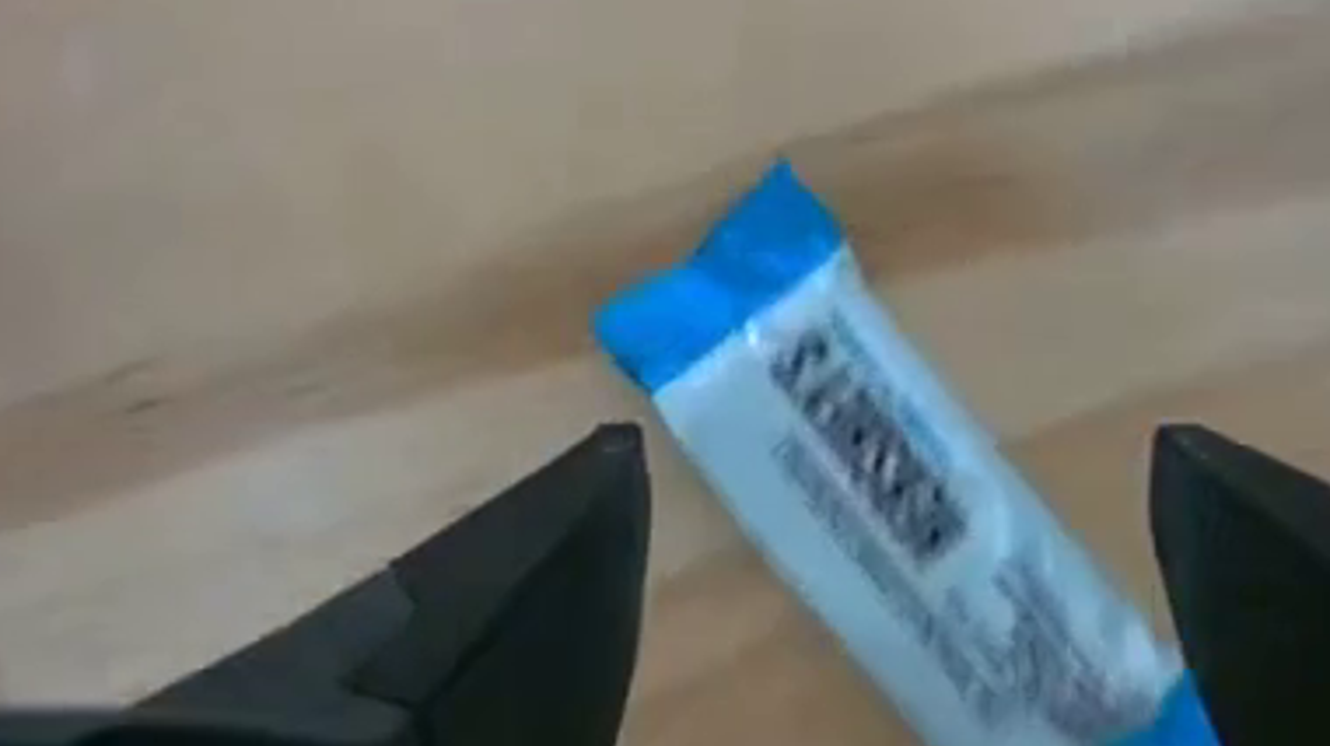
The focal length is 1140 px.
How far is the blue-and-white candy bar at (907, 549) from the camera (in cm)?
14.4
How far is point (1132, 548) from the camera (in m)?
0.15
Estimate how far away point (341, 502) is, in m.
0.15
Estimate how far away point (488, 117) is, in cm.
14.6
